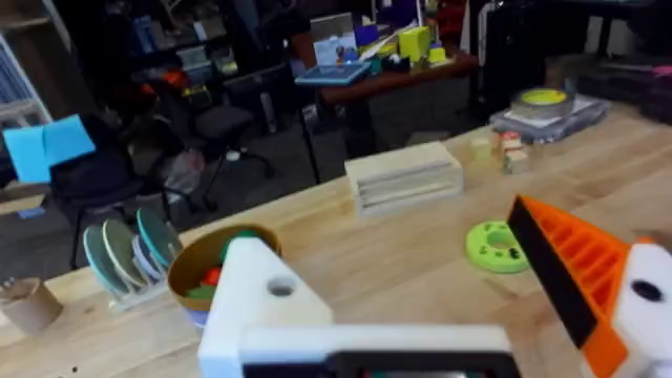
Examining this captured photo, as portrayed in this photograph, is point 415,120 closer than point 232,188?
No

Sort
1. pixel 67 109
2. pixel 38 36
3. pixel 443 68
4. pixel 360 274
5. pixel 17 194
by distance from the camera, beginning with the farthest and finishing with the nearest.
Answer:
pixel 67 109
pixel 38 36
pixel 17 194
pixel 443 68
pixel 360 274

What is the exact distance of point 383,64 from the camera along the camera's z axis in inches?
66.63

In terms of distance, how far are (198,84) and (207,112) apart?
0.630m

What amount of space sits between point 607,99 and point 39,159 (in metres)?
2.021

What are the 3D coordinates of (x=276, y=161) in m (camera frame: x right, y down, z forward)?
(-0.435, -0.244, 2.948)

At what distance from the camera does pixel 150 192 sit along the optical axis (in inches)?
81.46

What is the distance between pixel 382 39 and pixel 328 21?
0.282 m

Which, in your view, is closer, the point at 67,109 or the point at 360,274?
the point at 360,274

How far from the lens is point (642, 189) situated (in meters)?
0.577

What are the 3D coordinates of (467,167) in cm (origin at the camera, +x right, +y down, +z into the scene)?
(25.3, -4.8, 71.9)

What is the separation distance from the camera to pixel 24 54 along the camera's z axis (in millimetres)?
2836

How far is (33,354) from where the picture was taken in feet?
1.734

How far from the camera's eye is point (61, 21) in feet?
9.756

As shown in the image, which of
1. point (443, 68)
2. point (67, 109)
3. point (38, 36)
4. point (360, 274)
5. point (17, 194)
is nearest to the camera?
point (360, 274)

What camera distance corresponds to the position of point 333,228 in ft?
2.101

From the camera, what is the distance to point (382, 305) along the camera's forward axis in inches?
19.15

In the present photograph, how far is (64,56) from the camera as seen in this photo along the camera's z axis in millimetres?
3035

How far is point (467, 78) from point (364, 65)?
231.6cm

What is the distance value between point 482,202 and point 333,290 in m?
0.289

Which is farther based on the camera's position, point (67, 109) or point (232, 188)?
point (67, 109)

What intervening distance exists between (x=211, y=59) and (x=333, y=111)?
1280 millimetres

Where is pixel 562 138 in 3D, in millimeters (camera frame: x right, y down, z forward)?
(442, -105, 737)
